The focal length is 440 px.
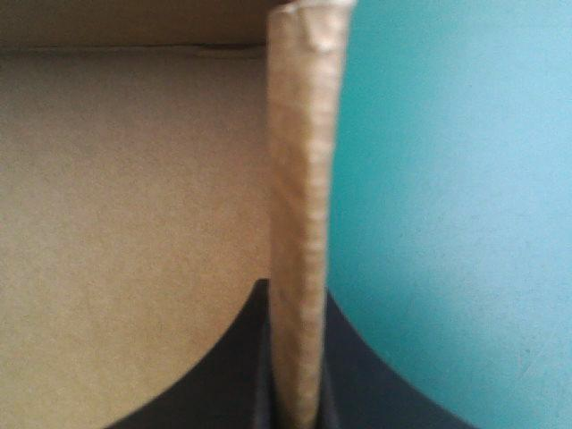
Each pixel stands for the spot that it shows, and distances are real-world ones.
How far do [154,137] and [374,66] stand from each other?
0.29 meters

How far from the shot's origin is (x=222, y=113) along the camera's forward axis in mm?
169

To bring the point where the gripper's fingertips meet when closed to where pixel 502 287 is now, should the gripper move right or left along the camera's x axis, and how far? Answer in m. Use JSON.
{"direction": "right", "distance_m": 0.150}

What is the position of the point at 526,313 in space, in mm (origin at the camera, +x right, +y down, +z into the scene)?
(162, 80, 298)

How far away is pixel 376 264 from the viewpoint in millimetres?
349

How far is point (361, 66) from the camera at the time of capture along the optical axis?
1.378ft

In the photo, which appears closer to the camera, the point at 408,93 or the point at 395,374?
the point at 395,374

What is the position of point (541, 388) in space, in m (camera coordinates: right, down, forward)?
(0.161, 0.123, 0.281)

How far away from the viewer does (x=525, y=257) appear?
31.1 cm

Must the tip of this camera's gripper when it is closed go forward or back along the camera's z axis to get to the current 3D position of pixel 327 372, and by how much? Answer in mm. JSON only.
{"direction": "back", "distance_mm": 47}

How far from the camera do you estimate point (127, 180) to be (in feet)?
0.57

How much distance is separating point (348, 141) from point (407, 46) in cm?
10.5

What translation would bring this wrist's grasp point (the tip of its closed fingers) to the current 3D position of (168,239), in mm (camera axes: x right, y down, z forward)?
(-48, -14, 54)

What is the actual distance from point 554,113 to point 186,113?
0.29 metres

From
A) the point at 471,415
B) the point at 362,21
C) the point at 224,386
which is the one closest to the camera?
the point at 224,386

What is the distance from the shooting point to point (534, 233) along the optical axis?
1.028 ft

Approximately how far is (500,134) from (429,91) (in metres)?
0.07

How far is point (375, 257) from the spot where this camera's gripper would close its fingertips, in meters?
0.24

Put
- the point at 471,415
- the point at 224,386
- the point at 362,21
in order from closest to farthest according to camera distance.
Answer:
the point at 224,386, the point at 471,415, the point at 362,21

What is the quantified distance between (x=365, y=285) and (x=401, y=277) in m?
0.03

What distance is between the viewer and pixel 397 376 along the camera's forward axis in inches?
2.97

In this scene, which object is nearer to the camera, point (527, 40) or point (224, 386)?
point (224, 386)

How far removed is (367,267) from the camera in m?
0.35

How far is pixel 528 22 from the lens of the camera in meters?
0.37

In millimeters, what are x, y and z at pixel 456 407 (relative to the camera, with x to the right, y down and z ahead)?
(113, 142, 295)
